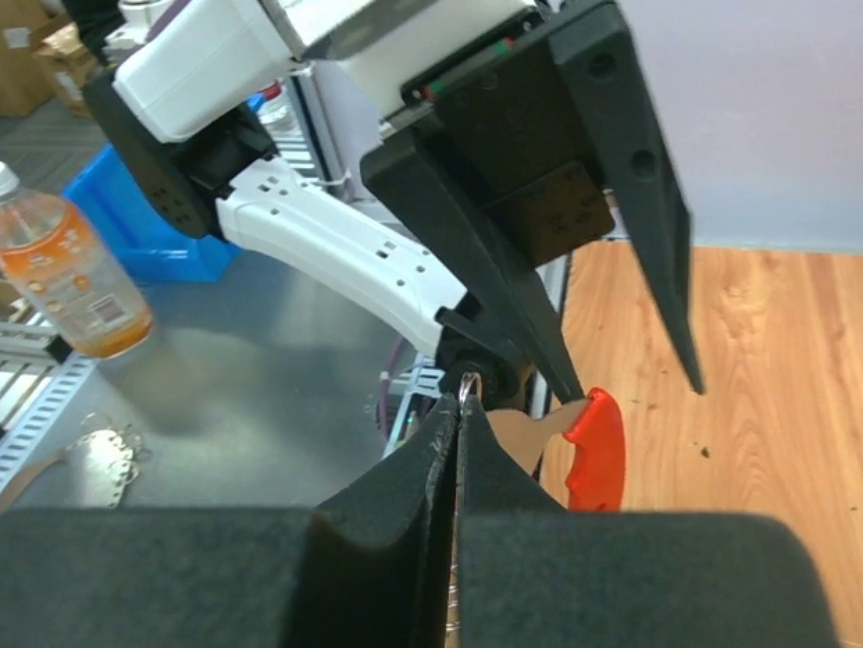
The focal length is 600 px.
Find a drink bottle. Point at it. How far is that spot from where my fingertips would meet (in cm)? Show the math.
Where the fingertips would meet: pixel (459, 409), depth ≈ 14.9 cm
Drink bottle: pixel (59, 256), depth ≈ 52.3 cm
Ahead = object depth − fingertip depth = 52.3 − 14.9 = 37.4 cm
Right of the fingertips ≈ -36.9 cm
Down from the fingertips ≈ -8.5 cm
Straight-line distance = √(ahead² + right² + down²) = √(37.4² + (-36.9)² + (-8.5)²) = 53.2 cm
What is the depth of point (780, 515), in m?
0.45
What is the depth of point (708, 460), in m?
0.48
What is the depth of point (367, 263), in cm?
42.7
